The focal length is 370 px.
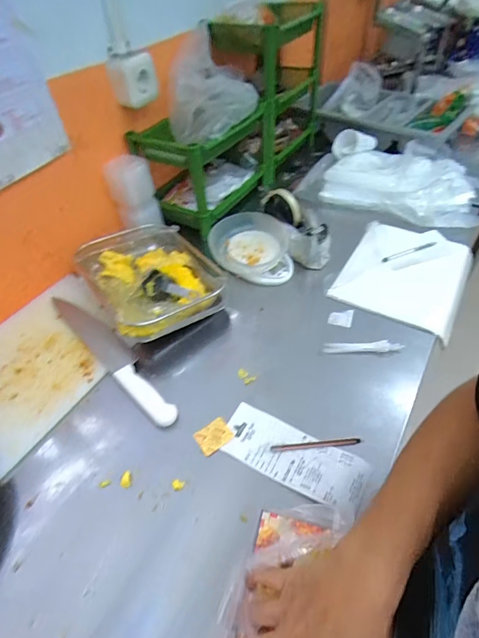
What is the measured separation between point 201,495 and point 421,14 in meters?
1.569

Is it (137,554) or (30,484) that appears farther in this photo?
(30,484)

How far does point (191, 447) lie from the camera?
52.7 centimetres

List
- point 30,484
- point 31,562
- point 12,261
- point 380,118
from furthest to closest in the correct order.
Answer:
point 380,118 > point 12,261 > point 30,484 > point 31,562

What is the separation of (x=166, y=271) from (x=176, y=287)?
0.229ft

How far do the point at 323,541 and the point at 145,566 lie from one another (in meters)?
0.227

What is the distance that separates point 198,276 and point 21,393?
35.7 cm

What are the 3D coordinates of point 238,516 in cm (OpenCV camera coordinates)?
(-0.2, 24.9, 46.8)

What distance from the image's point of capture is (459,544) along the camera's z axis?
264mm

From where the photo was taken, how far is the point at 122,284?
2.431 feet

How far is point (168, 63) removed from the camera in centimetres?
71.3

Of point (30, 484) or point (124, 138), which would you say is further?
point (124, 138)

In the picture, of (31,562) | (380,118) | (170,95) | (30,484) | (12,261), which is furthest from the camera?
(380,118)

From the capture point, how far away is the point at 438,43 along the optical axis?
1.349 metres

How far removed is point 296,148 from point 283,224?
43.9 centimetres

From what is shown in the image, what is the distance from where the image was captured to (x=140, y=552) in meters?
0.454

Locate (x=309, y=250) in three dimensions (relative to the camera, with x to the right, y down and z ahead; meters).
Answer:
(0.145, -0.144, 0.773)

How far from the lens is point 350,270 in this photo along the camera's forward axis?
30.23 inches

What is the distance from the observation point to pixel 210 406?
24.50 inches

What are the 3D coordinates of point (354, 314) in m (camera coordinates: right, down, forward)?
(0.209, -0.009, 0.675)

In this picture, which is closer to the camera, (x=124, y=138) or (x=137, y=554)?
(x=137, y=554)

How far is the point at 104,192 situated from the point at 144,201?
0.083 meters

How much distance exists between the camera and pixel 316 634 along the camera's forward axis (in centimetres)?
28.3
